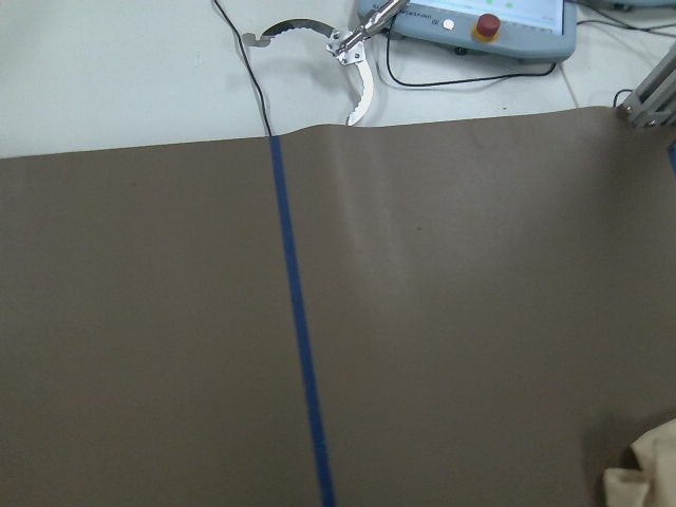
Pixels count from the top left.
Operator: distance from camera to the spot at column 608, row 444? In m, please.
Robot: 0.386 metres
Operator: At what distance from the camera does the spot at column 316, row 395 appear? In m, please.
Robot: 0.388 metres
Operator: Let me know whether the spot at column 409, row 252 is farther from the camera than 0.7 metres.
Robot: nope
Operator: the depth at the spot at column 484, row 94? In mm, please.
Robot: 658 millimetres
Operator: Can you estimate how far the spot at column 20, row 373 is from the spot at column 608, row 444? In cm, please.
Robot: 46.5 centimetres
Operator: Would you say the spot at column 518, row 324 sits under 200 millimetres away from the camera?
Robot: nope
